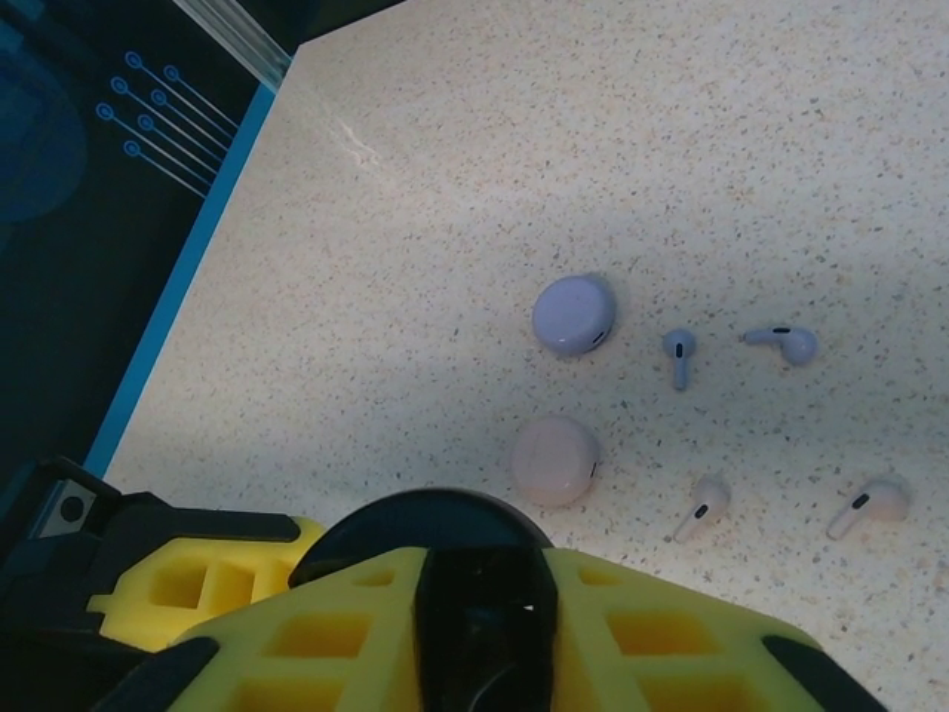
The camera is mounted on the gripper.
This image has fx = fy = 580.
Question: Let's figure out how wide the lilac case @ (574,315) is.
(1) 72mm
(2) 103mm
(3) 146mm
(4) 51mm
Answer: 4

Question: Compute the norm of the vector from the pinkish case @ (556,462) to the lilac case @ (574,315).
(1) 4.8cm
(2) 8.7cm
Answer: 2

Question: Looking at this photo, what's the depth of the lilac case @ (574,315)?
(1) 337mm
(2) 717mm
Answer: 1

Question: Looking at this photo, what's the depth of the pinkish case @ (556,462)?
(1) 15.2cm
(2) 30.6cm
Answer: 2

